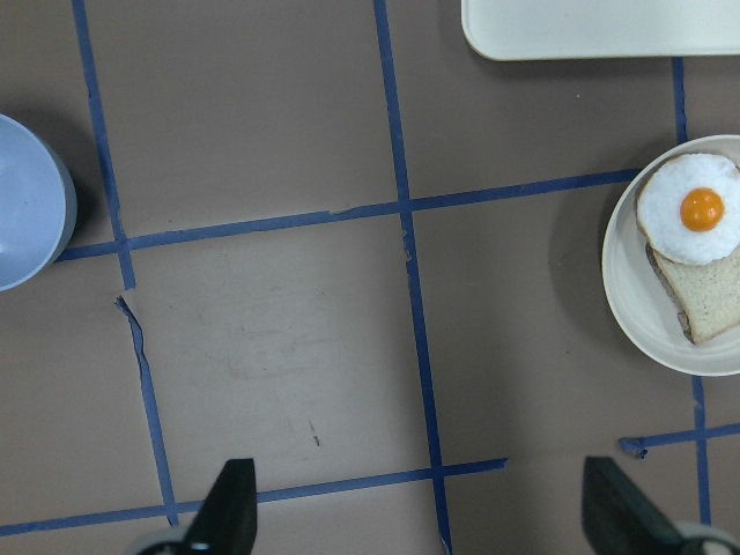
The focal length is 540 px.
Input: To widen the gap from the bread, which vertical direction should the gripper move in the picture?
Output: Down.
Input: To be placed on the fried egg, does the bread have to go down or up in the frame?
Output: Up.
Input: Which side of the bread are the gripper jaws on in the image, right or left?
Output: Left.
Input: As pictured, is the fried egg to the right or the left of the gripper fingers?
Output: Right.
